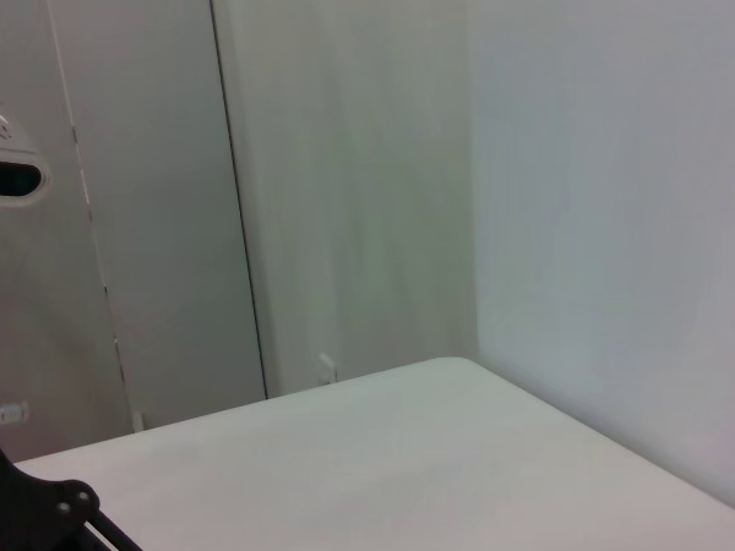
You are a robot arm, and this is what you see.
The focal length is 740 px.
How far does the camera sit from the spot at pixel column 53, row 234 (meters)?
1.84
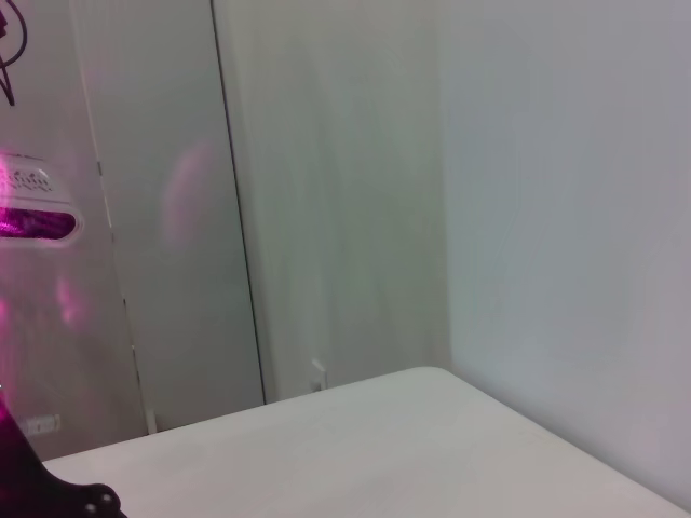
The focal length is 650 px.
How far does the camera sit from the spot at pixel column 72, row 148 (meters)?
1.76
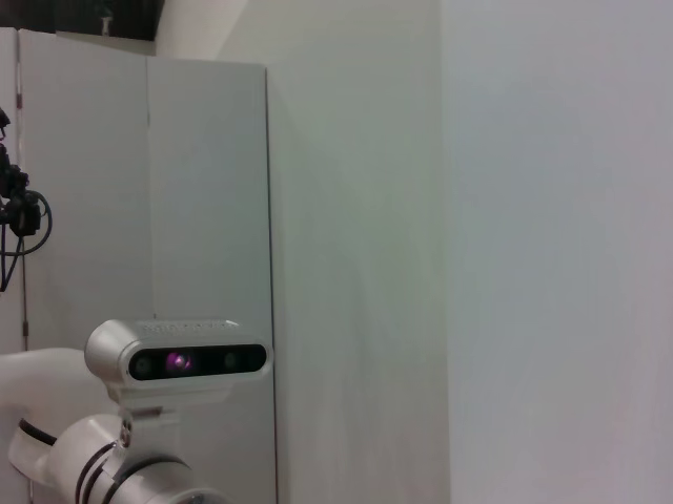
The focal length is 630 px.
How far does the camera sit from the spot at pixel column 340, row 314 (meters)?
1.53
